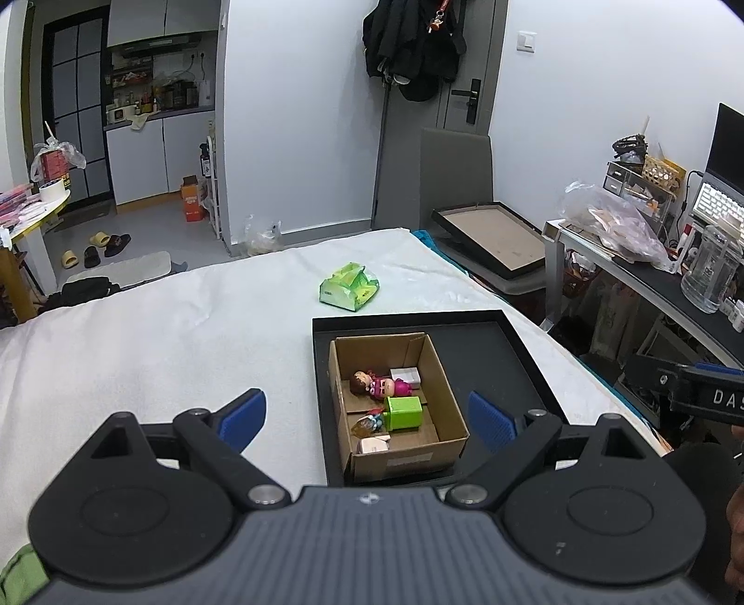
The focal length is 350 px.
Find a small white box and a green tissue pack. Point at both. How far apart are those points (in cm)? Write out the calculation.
Small white box: at (405, 375), depth ≈ 57.9 cm
Green tissue pack: at (350, 286), depth ≈ 77.5 cm
Difference in the image plane ≈ 19.2 cm
Depth difference = 77.5 - 57.9 = 19.6 cm
Straight-line distance = sqrt(difference in the image plane^2 + depth difference^2) = sqrt(19.2^2 + 19.6^2) = 27.4 cm
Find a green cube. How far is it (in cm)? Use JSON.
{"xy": [403, 413], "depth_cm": 49.6}
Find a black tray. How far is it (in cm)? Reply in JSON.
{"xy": [493, 345], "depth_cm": 70.1}
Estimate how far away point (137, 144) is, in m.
2.07
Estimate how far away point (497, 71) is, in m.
1.11
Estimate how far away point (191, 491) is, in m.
0.06
